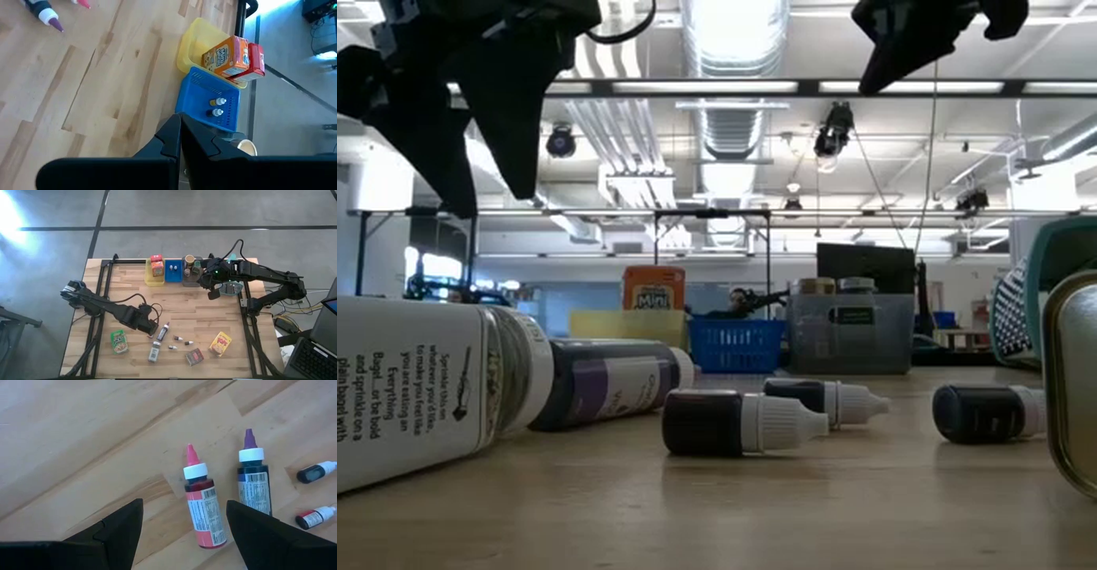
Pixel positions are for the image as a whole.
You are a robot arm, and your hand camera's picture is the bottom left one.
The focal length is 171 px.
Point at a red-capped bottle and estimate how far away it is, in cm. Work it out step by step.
Location: (205, 513)
Edges: (189, 444), (213, 548)
Size in pixels = sqrt((213 - 189)**2 + (548 - 444)**2) = 107 px
Real size ~ 12.1 cm
Distance = focal length * real size / size in pixels = 171 * 12.1 / 107 = 19.3 cm
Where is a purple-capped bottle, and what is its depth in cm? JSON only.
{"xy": [254, 482], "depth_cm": 19.1}
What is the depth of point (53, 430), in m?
0.208
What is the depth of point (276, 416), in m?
0.224
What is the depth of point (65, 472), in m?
0.211
